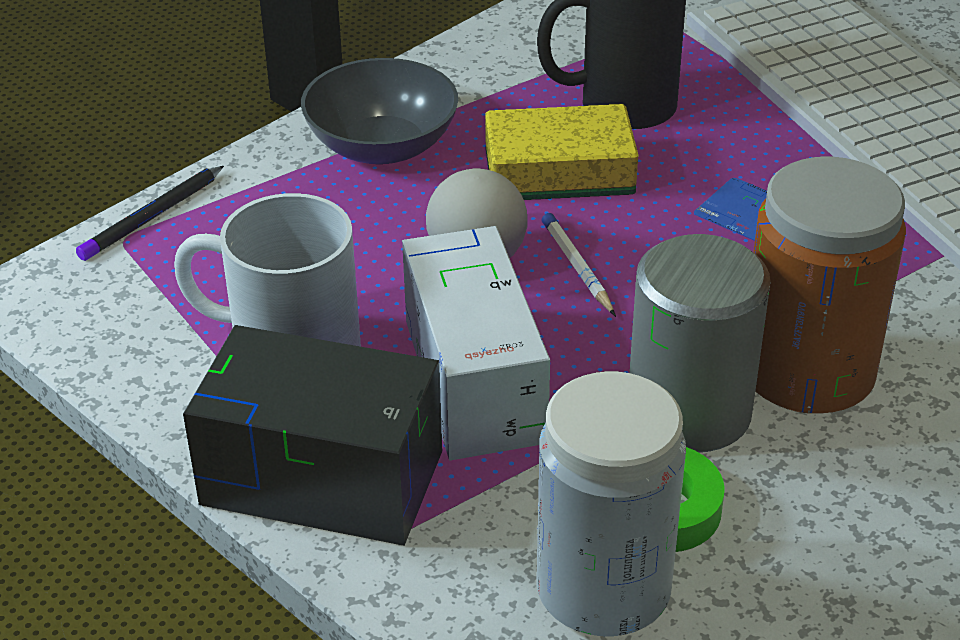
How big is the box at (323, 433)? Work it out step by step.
True span ≈ 14.9 cm
Edge pixels: (187, 406), (439, 456)
Span in the image = sqrt((439 - 187)^2 + (456 - 406)^2) = 257 px
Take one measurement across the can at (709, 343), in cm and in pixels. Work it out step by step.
True span ≈ 7.3 cm
Edge pixels: (632, 333), (760, 351)
Span in the image = sqrt((760 - 632)^2 + (351 - 333)^2) = 129 px
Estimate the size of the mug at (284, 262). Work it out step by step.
True span ≈ 11.0 cm
Edge pixels: (180, 246), (354, 273)
Span in the image = sqrt((354 - 180)^2 + (273 - 246)^2) = 176 px
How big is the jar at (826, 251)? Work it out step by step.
True span ≈ 15.1 cm
Edge pixels: (794, 410), (845, 158)
Span in the image = sqrt((845 - 794)^2 + (410 - 158)^2) = 257 px
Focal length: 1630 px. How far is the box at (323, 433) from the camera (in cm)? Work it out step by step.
Distance from the camera = focal length * true span / span in the image = 1630 * 14.9 / 257 = 94.5 cm
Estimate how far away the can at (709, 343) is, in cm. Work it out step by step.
Distance from the camera = focal length * true span / span in the image = 1630 * 7.3 / 129 = 92.2 cm
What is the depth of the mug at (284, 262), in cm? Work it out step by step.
Distance from the camera = focal length * true span / span in the image = 1630 * 11.0 / 176 = 101.9 cm
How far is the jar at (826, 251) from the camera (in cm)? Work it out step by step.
Distance from the camera = focal length * true span / span in the image = 1630 * 15.1 / 257 = 95.8 cm
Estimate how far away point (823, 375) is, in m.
0.95
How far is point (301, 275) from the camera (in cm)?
93.5
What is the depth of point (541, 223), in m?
1.12
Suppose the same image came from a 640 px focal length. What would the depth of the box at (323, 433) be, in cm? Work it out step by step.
Distance from the camera = focal length * true span / span in the image = 640 * 14.9 / 257 = 37.1 cm
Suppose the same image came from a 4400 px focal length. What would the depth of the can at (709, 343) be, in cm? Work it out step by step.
Distance from the camera = focal length * true span / span in the image = 4400 * 7.3 / 129 = 249.0 cm
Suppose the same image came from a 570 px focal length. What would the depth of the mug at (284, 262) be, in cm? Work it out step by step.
Distance from the camera = focal length * true span / span in the image = 570 * 11.0 / 176 = 35.6 cm
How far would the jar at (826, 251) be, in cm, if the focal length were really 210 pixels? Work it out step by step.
Distance from the camera = focal length * true span / span in the image = 210 * 15.1 / 257 = 12.3 cm
